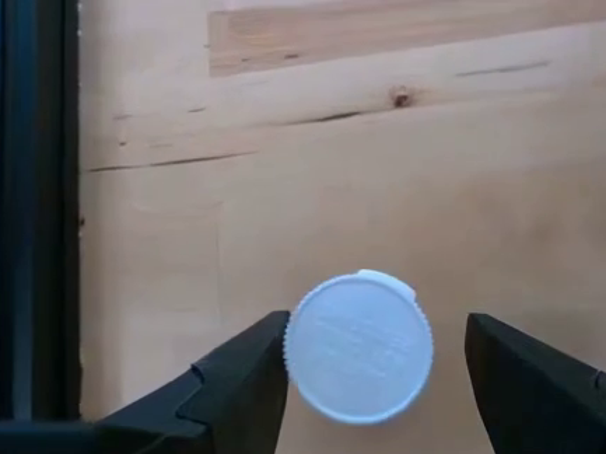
1. For a two-finger grasp, how wide is the white cap at (357, 338) (centimeters)? Roughly is fine. Just the number.
3
2. how far away is the white cap at (357, 338) from the camera in this shot
Use centimeters. Roughly is fine. Just the number.
8
